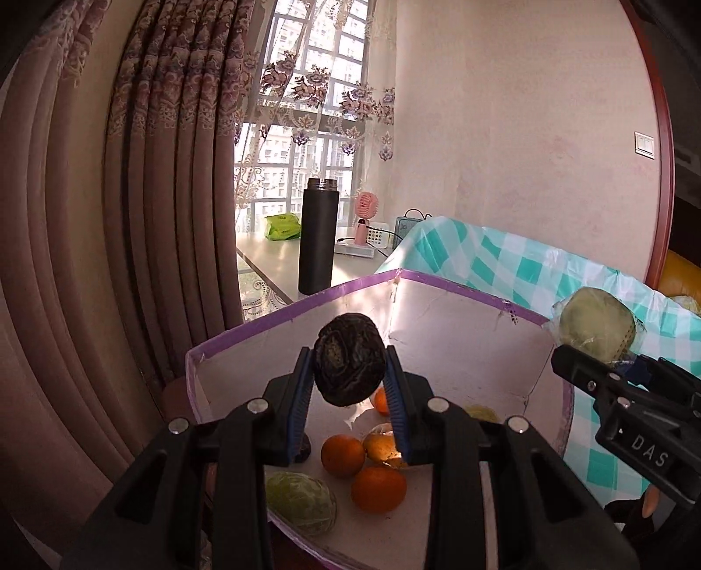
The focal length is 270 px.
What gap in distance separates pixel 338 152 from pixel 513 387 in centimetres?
108.2

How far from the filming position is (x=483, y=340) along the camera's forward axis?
328mm

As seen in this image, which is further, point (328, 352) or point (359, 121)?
point (359, 121)

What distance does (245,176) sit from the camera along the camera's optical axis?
78.7 centimetres

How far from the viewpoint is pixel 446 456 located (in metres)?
0.054

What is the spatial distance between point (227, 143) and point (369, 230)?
52.9 cm

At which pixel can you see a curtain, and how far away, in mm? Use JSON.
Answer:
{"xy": [132, 176], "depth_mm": 439}

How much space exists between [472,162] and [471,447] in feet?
3.600

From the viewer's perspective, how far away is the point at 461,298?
342 millimetres

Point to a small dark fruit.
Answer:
(302, 450)

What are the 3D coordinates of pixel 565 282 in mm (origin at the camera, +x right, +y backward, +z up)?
(498, -476, 15)

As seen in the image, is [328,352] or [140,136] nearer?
[328,352]

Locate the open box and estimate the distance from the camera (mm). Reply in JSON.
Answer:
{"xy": [302, 303], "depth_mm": 275}

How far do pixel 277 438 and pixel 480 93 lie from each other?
49.11 inches

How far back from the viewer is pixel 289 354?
276 mm

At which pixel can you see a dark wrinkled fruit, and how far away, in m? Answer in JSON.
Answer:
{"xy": [349, 358], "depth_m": 0.108}

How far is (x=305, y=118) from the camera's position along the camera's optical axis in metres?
0.891

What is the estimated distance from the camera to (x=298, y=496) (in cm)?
14.0

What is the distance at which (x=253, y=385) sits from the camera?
9.58 inches

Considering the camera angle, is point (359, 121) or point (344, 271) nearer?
point (344, 271)

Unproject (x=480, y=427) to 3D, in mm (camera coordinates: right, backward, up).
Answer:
(39, -67, -42)

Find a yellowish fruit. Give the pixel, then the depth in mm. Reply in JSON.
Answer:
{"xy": [380, 444], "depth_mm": 201}

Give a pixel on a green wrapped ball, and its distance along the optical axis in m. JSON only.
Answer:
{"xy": [302, 504], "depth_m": 0.135}
